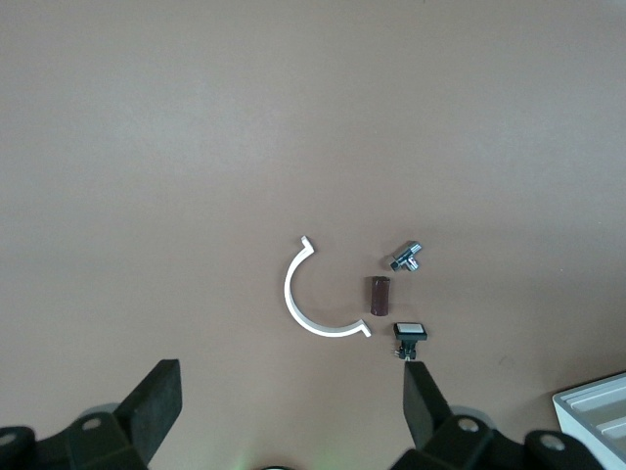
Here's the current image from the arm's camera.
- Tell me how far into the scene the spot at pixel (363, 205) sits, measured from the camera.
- 619 mm
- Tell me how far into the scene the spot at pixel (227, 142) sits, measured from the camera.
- 604 mm
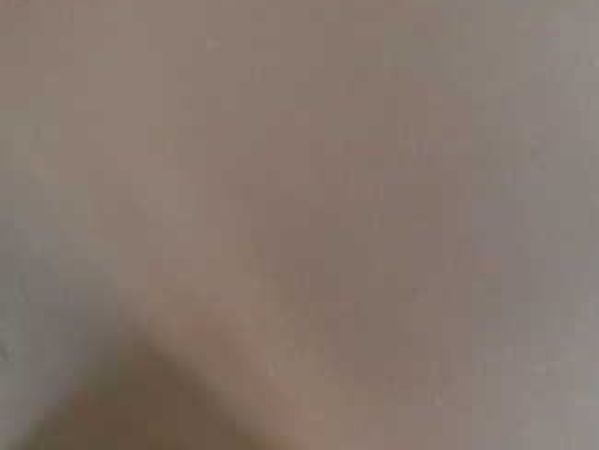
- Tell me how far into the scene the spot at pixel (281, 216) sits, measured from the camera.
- 347 mm
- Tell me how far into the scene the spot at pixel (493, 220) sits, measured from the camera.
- 322 mm
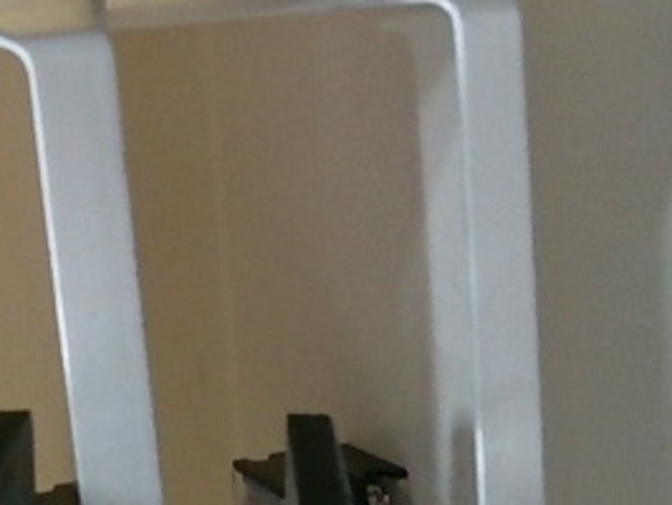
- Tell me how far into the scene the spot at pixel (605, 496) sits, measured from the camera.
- 261 mm
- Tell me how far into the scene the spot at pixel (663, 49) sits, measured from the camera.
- 211 mm
